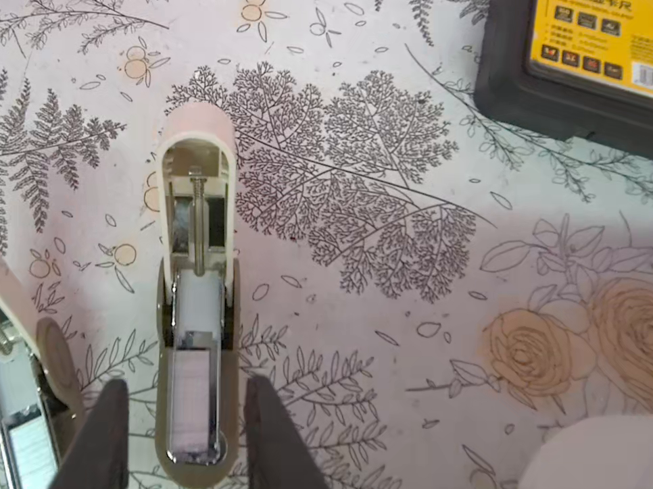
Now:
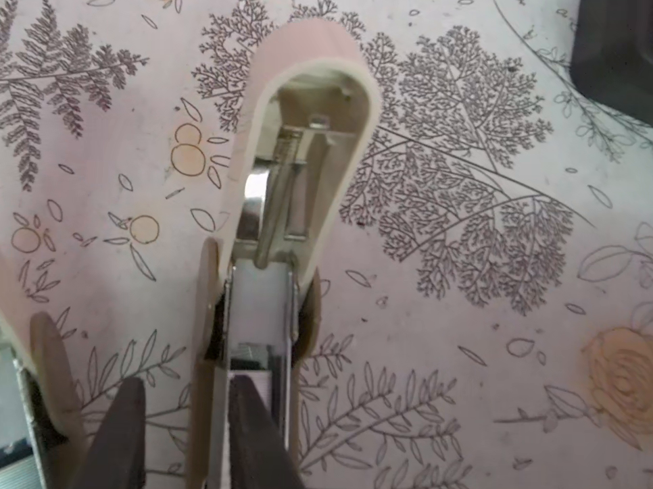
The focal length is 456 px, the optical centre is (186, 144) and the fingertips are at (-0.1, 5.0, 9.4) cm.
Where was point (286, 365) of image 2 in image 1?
[219, 346]
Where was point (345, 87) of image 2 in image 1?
[217, 147]
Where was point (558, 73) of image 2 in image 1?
[463, 100]
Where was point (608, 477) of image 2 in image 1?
[506, 432]
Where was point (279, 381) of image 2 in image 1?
[214, 358]
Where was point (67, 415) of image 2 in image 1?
[66, 389]
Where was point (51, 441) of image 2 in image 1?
[56, 408]
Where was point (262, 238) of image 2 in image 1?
[196, 253]
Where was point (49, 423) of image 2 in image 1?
[52, 393]
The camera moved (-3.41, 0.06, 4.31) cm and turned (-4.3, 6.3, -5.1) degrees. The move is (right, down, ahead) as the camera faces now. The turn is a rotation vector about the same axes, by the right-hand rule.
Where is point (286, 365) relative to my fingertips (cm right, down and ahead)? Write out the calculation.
Same point in image 1: (219, 346)
Lens distortion: small
Corrected for the turn = (219, 346) rotated by (4.3, -6.3, 5.1) degrees = (153, 306)
Disparity in x = 153 - 286 = -133 px
Pixels from centre = 153 - 186 = -33 px
Depth = (focal length * move right - pixels from centre * move ahead) / disparity = (456 * (-3.41) - (-33) * 4.31) / (-133) = (-1554.96 - (-142.23)) / (-133) = -1412.73 / (-133) = 10.6 cm
Right of the camera: about 2.3 cm
Down from the camera: about 4.8 cm
Offset = (right, down, depth) - fingertips = (2.3, 4.8, 10.6) - (-0.1, 5.0, 9.4) = (2.4, -0.2, 1.2) cm
Between the fingers? maybe
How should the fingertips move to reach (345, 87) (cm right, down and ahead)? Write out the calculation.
Same point in image 1: (217, 147)
Lens distortion: small
Corrected for the turn = (217, 147) rotated by (4.3, -6.3, 5.1) degrees = (168, 113)
Disparity in x = 168 - 345 = -177 px
Pixels from centre = 168 - 186 = -18 px
Depth = (focal length * move right - pixels from centre * move ahead) / disparity = (456 * (-3.41) - (-18) * 4.31) / (-177) = (-1554.96 - (-77.58)) / (-177) = -1477.38 / (-177) = 8.3 cm
Right of the camera = (x - centre x) * depth / focal length = (345 - 186) * 8.3 / 456 = 2.9 cm
Down from the camera = (y - centre y) * depth / focal length = (87 - 144) * 8.3 / 456 = -1.0 cm
Offset = (right, down, depth) - fingertips = (2.9, -1.0, 8.3) - (-0.1, 5.0, 9.4) = (3.0, -6.0, -1.1) cm
Between the fingers? no
